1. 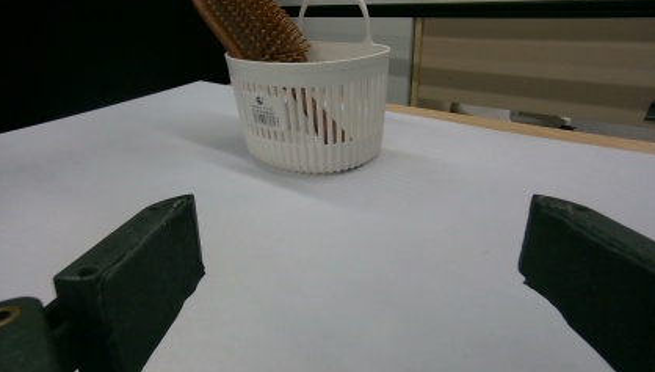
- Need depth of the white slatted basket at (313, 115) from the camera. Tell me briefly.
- 285 mm.
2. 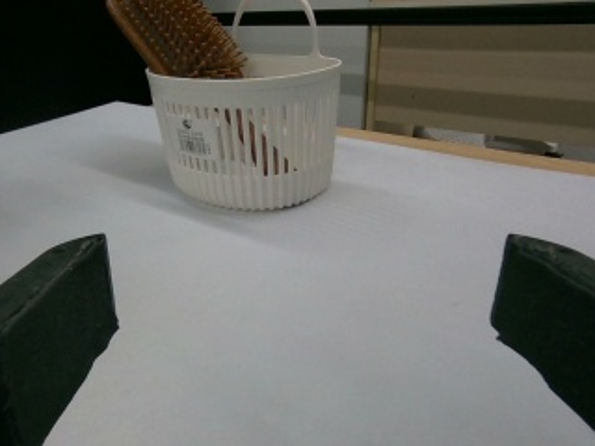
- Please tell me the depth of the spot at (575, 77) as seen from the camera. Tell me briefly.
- 1184 mm or so.
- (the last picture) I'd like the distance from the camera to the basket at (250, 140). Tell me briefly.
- 283 mm, roughly.
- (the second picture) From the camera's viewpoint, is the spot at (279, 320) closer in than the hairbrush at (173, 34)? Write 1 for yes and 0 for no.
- 1
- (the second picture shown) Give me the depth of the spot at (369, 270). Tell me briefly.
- Roughly 251 mm from the viewpoint.
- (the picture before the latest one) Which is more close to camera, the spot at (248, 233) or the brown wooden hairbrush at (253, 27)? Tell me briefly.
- Pretty sure it's the spot at (248, 233).
